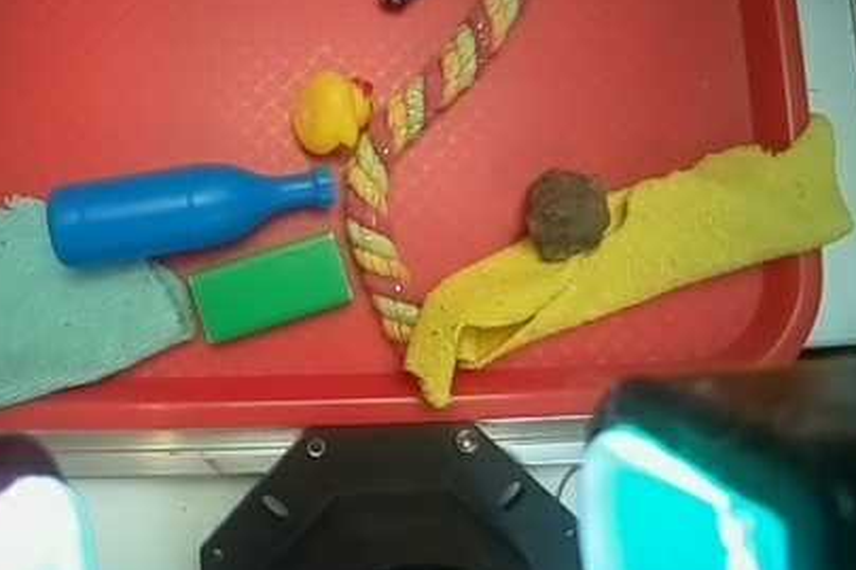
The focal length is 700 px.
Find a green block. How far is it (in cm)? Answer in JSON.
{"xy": [270, 291], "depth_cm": 28.0}
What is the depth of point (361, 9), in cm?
30.3
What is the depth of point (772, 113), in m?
0.298
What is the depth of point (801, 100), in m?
0.294
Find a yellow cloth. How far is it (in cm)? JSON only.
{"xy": [651, 248], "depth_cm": 28.6}
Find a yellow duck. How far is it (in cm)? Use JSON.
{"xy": [325, 111], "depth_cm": 27.9}
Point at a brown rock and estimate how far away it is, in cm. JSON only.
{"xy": [564, 208], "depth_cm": 28.2}
